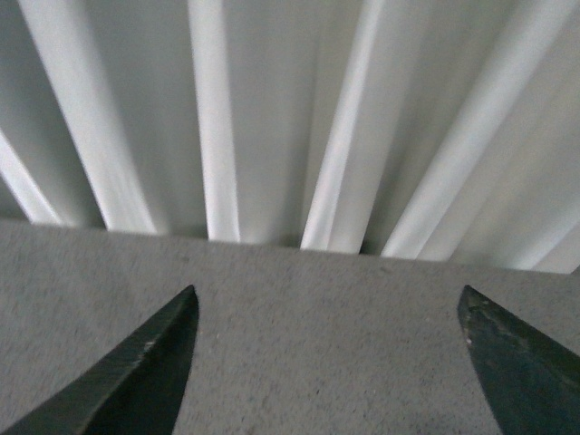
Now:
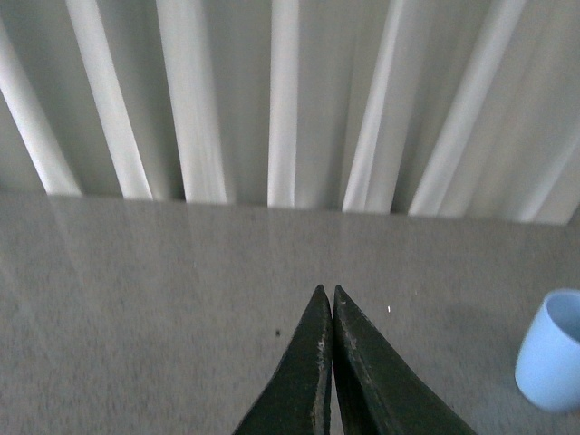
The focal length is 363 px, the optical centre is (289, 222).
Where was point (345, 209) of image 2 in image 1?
[303, 248]
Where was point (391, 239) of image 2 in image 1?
[355, 298]
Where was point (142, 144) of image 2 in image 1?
[33, 165]
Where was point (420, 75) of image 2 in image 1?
[407, 97]
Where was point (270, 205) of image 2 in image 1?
[210, 239]
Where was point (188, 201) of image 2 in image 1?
[110, 230]
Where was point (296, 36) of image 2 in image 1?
[225, 37]
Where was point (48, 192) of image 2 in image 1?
out of view
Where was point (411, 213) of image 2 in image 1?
[386, 254]
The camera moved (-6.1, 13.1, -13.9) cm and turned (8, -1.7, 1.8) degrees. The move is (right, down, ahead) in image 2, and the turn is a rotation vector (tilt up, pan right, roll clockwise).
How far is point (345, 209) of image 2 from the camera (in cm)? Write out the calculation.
Same point in image 1: (303, 248)
Lens distortion: small
Without the rotation = (303, 248) rotated by (-8, 1.7, -1.8) degrees = (316, 299)
Shift in y = 299 - 209 = 90 px
Pixels from centre = 299 - 222 = 77 px
Depth = (focal length * move down - pixels from centre * move ahead) / shift = (363 * 13.1 - 77 * (-13.9)) / 90 = (4755.3 - (-1070.3)) / 90 = 5825.6 / 90 = 64.7 cm
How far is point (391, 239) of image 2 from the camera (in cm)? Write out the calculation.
Same point in image 1: (355, 298)
Lens distortion: small
Without the rotation = (355, 298) rotated by (-8, 1.7, -1.8) degrees = (372, 351)
Shift in y = 351 - 239 = 112 px
Pixels from centre = 351 - 222 = 129 px
Depth = (focal length * move down - pixels from centre * move ahead) / shift = (363 * 13.1 - 129 * (-13.9)) / 112 = (4755.3 - (-1793.1)) / 112 = 6548.4 / 112 = 58.5 cm
